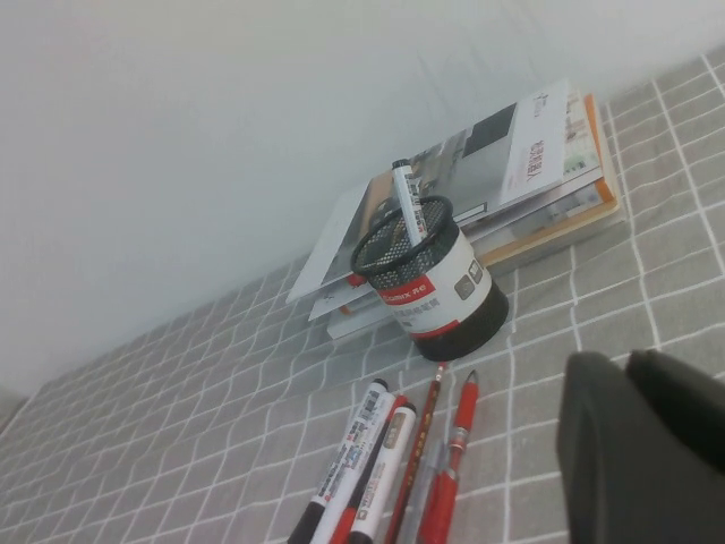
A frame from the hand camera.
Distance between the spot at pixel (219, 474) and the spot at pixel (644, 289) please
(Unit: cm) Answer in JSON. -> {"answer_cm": 38.7}
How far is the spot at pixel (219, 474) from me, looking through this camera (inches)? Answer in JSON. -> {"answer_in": 24.1}
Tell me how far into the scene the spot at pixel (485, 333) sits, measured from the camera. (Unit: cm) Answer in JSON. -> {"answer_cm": 52.1}
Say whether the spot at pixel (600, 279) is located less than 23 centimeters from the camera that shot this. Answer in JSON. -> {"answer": false}
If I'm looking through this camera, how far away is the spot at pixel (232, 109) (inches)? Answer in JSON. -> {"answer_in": 32.8}
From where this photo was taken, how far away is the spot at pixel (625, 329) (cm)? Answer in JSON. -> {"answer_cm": 44.4}
